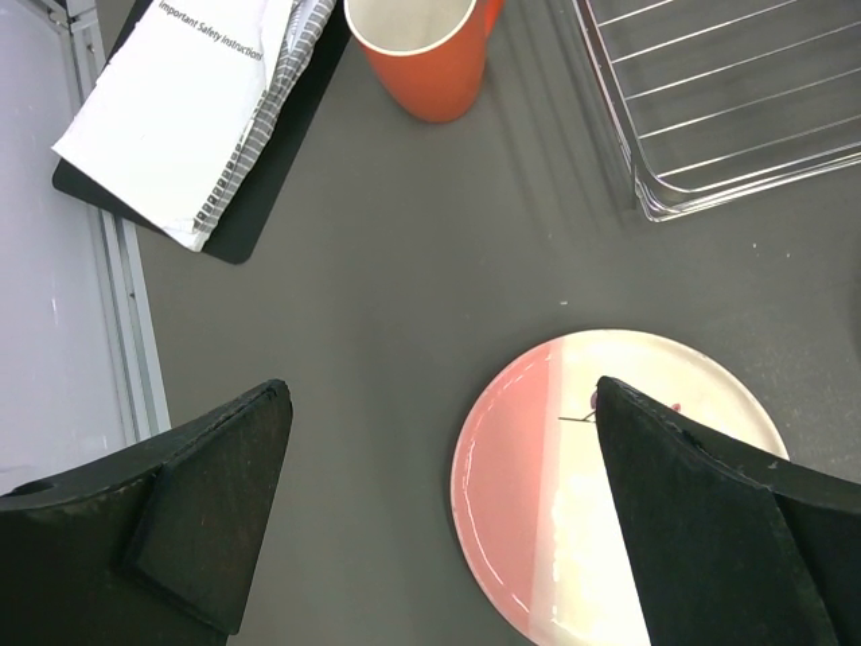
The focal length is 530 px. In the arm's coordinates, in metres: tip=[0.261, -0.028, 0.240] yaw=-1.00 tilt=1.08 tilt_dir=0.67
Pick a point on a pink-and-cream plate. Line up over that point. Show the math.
Pink-and-cream plate: pixel (536, 524)
Where the gripper would land: (504, 413)
Gap right in the image ≈ 0.019 m
Gap up in the image ≈ -0.073 m
Image right, in the arm's axes = (cos(yaw), sin(yaw)) = (cos(-1.00), sin(-1.00)) = (0.540, -0.841)
Image up, in the arm's axes = (-sin(yaw), cos(yaw)) = (0.841, 0.540)
Move = gap right × image right + gap up × image up = 0.019 × (0.540, -0.841) + (-0.073) × (0.841, 0.540) = (-0.051, -0.055) m
New position = tip + move = (0.261, -0.028) + (-0.051, -0.055) = (0.210, -0.083) m
Length of the move = √((-0.051)² + (-0.055)²) = 0.075 m
Lined up before moving (within 0.02 m)? 0.075 ≥ 0.02, so no
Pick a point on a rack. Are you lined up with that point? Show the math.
Rack: pixel (733, 94)
Where the gripper would land: (504, 413)
Gap right in the image ≈ 0.167 m
Gap up in the image ≈ 0.217 m
Image right, in the arm's axes = (cos(yaw), sin(yaw)) = (cos(-1.00), sin(-1.00)) = (0.540, -0.841)
Image up, in the arm's axes = (-sin(yaw), cos(yaw)) = (0.841, 0.540)
Move = gap right × image right + gap up × image up = 0.167 × (0.540, -0.841) + 0.217 × (0.841, 0.540) = (0.273, -0.023) m
New position = tip + move = (0.261, -0.028) + (0.273, -0.023) = (0.534, -0.051) m
Length of the move = √(0.273² + (-0.023)²) = 0.274 m
Lined up (within 0.02 m)? 0.274 ≥ 0.02, so no
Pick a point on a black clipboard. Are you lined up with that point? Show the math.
Black clipboard: pixel (232, 242)
Where the gripper would land: (504, 413)
Gap right in the image ≈ -0.214 m
Gap up in the image ≈ 0.136 m
Image right, in the arm's axes = (cos(yaw), sin(yaw)) = (cos(-1.00), sin(-1.00)) = (0.540, -0.841)
Image up, in the arm's axes = (-sin(yaw), cos(yaw)) = (0.841, 0.540)
Move = gap right × image right + gap up × image up = -0.214 × (0.540, -0.841) + 0.136 × (0.841, 0.540) = (-0.001, 0.253) m
New position = tip + move = (0.261, -0.028) + (-0.001, 0.253) = (0.260, 0.225) m
Length of the move = √((-0.001)² + 0.253²) = 0.253 m
Lined up (within 0.02 m)? 0.253 ≥ 0.02, so no
